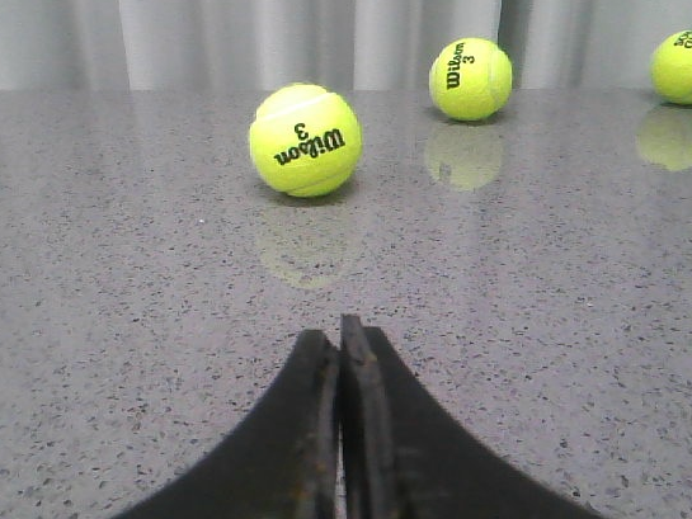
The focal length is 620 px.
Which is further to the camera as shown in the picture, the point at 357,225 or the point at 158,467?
the point at 357,225

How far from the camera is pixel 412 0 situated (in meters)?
0.60

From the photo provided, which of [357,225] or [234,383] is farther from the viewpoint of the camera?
[357,225]

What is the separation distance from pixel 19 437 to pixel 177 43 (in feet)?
1.60

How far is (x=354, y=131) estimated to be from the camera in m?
0.37

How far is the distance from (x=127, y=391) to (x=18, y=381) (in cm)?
4.2

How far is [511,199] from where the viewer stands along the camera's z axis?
383 millimetres

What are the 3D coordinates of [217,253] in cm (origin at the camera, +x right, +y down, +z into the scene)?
(-6.6, -0.3, 32.0)

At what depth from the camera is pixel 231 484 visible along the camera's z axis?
0.07 m

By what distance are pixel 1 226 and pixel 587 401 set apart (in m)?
0.31

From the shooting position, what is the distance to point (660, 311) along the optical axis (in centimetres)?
27.5

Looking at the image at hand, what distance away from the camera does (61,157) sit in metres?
0.45

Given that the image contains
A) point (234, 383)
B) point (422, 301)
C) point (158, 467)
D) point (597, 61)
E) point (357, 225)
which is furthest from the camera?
point (597, 61)

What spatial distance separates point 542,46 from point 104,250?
486 millimetres

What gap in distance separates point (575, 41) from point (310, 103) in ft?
1.30

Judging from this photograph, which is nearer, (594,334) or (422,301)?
(594,334)

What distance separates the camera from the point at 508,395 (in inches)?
8.95

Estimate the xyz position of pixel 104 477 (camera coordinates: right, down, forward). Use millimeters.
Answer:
(-73, 66, 193)

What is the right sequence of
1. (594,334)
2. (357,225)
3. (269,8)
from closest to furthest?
(594,334), (357,225), (269,8)

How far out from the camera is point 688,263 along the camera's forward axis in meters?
0.31

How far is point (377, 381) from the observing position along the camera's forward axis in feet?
0.30

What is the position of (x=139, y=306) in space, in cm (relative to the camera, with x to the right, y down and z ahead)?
(-9.1, 2.0, 27.5)

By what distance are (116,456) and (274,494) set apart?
158 millimetres
